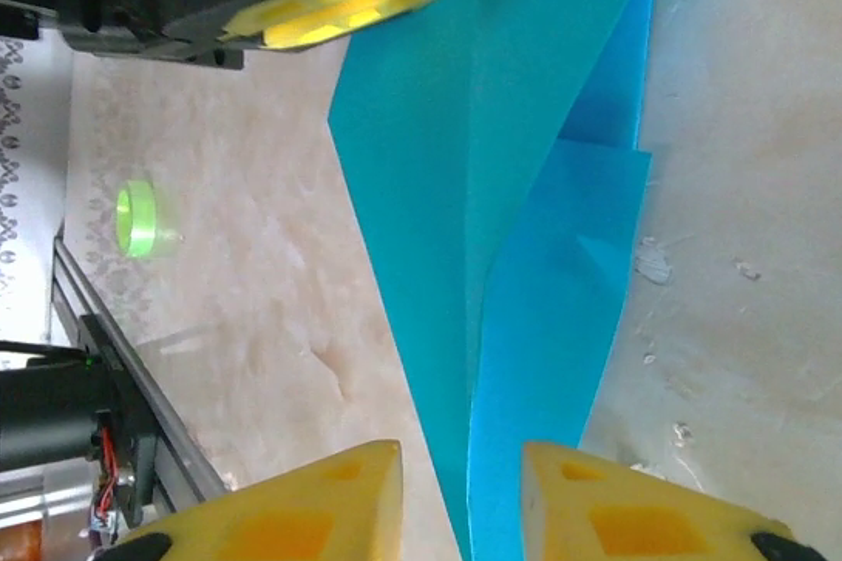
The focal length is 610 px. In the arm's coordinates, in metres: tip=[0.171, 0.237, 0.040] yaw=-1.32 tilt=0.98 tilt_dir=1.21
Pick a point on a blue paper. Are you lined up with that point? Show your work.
Blue paper: pixel (456, 95)
Where the gripper would land if it went straight down: (579, 437)
Offset right in the picture ≈ -0.028 m
Offset up in the picture ≈ 0.068 m
Picture right, in the arm's axes = (cos(yaw), sin(yaw)) = (cos(-1.32), sin(-1.32)) = (0.248, -0.969)
Picture up, in the arm's axes = (-sin(yaw), cos(yaw)) = (0.969, 0.248)
Move = offset right × picture right + offset up × picture up = -0.028 × (0.248, -0.969) + 0.068 × (0.969, 0.248) = (0.059, 0.044) m
New position = tip + move = (0.171, 0.237) + (0.059, 0.044) = (0.230, 0.281) m
Distance to move = √(0.059² + 0.044²) = 0.074 m
Lined up (within 0.02 m)? 0.074 ≥ 0.02, so no
